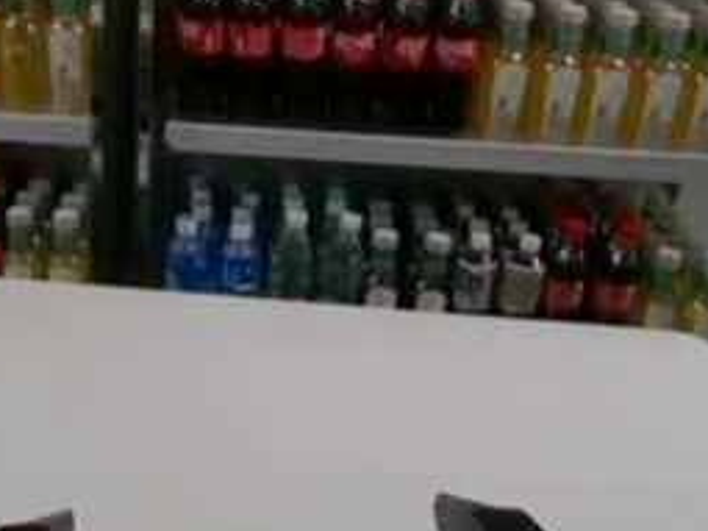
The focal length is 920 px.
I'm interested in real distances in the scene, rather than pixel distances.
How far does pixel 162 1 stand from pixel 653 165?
0.725 m

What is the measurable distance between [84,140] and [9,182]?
0.215 meters

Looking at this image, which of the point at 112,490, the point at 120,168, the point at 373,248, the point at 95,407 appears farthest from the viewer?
the point at 373,248

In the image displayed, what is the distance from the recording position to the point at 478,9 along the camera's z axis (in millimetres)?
1326

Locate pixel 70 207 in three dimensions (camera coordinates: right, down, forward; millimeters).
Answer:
(-438, -90, 1386)

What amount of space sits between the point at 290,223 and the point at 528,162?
0.349 m

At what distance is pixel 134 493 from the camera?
42.7cm

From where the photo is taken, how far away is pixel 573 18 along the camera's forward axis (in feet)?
4.329

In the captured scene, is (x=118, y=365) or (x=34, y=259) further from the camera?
(x=34, y=259)

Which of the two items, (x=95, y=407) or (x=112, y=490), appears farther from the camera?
(x=95, y=407)

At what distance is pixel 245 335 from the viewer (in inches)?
23.13

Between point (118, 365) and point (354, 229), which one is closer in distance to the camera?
point (118, 365)

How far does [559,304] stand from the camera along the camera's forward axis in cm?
144.3

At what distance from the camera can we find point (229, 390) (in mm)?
524

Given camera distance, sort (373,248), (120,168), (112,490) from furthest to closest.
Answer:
1. (373,248)
2. (120,168)
3. (112,490)

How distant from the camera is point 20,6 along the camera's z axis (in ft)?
4.125

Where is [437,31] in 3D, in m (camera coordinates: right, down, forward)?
(0.109, -0.320, 1.321)

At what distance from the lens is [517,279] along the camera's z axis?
4.635ft

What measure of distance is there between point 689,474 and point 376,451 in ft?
0.553

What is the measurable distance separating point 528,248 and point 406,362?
0.866m

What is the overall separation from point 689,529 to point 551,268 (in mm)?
978

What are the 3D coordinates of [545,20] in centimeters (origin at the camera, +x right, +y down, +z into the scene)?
(25.7, -33.4, 133.5)

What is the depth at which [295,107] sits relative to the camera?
52.63 inches
